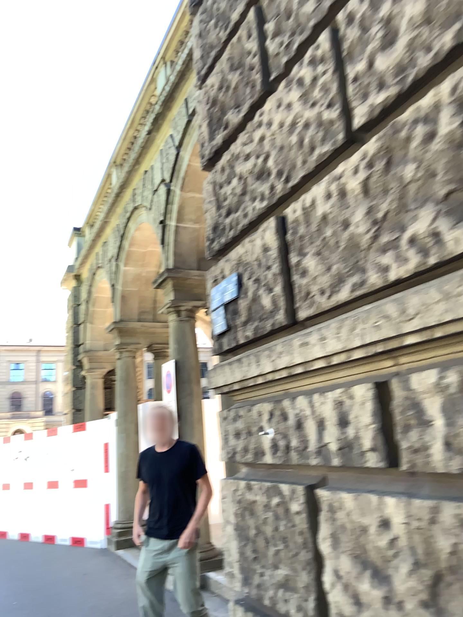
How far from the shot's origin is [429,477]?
4.40 ft

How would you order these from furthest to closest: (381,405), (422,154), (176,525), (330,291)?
1. (176,525)
2. (330,291)
3. (381,405)
4. (422,154)

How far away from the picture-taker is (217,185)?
100 inches

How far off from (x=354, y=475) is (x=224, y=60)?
2.03 meters

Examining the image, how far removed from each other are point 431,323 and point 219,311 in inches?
51.1

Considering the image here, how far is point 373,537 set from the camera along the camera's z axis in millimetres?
1451

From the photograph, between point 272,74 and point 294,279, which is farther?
point 272,74

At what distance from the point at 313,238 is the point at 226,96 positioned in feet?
3.55

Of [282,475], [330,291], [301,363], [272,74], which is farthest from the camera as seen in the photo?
[272,74]

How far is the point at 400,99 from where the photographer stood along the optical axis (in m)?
1.46

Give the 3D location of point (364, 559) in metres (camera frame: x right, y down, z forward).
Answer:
(0.38, 0.73, 1.48)

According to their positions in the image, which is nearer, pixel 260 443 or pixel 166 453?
pixel 260 443

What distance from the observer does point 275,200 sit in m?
2.07

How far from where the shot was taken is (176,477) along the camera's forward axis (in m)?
3.56

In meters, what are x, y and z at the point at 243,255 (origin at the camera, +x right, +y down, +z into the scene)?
(0.05, -0.23, 2.29)

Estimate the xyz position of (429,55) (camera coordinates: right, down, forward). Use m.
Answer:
(0.52, -0.66, 1.36)

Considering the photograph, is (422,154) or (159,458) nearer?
(422,154)

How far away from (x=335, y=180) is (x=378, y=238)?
308 millimetres

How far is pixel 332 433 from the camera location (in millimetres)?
1642

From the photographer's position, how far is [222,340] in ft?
7.84

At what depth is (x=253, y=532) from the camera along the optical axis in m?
2.10

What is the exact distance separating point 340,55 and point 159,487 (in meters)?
3.00

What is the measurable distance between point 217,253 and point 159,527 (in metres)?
2.16
